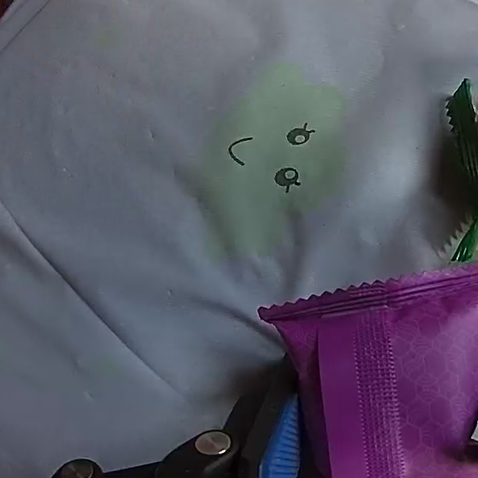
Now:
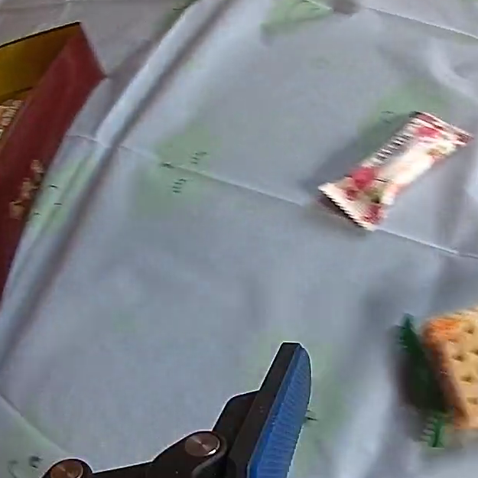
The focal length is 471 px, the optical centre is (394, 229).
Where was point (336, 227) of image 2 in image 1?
out of view
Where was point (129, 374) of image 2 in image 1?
[91, 97]
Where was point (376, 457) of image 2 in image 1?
[372, 256]
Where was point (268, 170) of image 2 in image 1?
out of view
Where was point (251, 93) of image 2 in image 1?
out of view
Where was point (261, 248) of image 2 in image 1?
out of view
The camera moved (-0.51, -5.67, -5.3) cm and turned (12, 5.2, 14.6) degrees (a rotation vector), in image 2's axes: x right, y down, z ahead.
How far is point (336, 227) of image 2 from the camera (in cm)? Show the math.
Same point in image 1: out of view, so can't triangulate
Estimated depth ≈ 23.4 cm
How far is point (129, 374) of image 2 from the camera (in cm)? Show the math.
Same point in image 1: (91, 97)
Lens distortion: too large to triangulate
Estimated depth ≈ 19.0 cm
